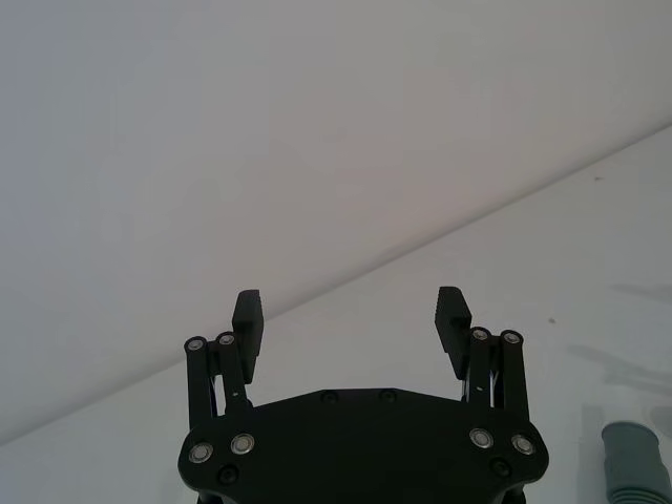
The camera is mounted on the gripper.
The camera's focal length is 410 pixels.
The spot at [631, 269] is at a depth of thirty-three centimetres.
The spot at [300, 35] is farther from the camera than the grey cuff seen at [632, 462] by nine centimetres.
Between the spot at [643, 155] and the spot at [375, 206], the nearer to the camera turns out to be the spot at [375, 206].
The estimated depth of the spot at [607, 357] from the camera is twenty-six centimetres.
From the lens, the spot at [342, 91] is about thirty-one centimetres away.
The distance from the camera to the spot at [27, 338] comes out to twenty-nine centimetres.
